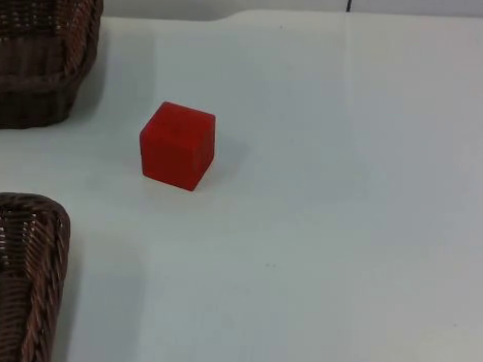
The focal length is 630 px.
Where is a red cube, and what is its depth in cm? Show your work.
Pixel: (177, 141)
Edge pixels: (166, 182), (187, 108)
Size in the image = sqrt((187 - 166)^2 + (182 - 108)^2) = 77 px
True size: about 6.5 cm
Depth = focal length * true size / size in the image = 630 * 6.5 / 77 = 53.2 cm
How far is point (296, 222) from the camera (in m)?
0.513
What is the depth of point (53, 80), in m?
0.538
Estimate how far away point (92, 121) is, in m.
0.608
